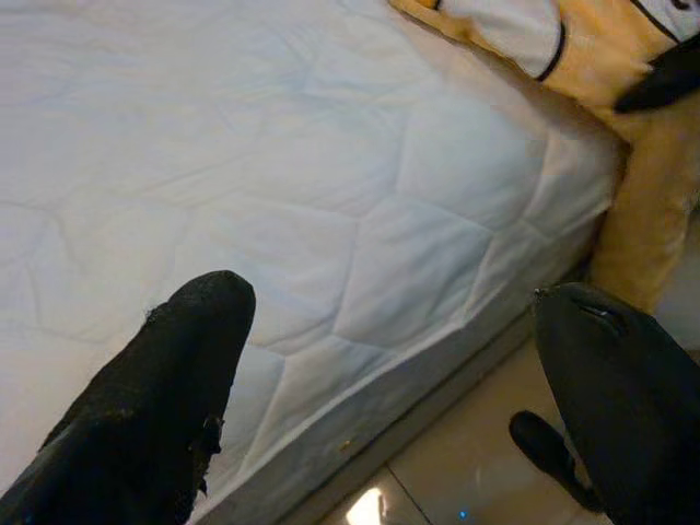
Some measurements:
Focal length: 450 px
Input: what depth is the point at (188,113) at
Output: about 390 mm
Input: What distance is the point at (446,305) from the camera at?
Output: about 366 mm
Input: Does the point at (278,469) lie farther from the camera than the point at (149,54)? Return a boolean.
Output: false
Input: Where along the depth axis is the point at (293,446), counting from the camera?
Output: about 362 mm
Input: Say the depth of the point at (616,113).
Output: about 385 mm
Input: Let me know the depth of the point at (198,182).
Output: about 352 mm
